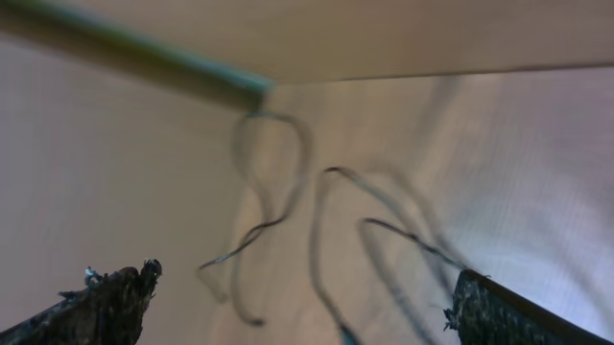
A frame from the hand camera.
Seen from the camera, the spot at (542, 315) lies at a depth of 6.5 centimetres.
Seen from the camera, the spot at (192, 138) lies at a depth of 55.3 centimetres.
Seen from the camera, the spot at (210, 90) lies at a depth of 55.5 centimetres.
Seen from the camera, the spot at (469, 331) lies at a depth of 8.8 centimetres.
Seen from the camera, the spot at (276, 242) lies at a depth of 51.4 centimetres.
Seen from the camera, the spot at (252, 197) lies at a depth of 60.9 centimetres.
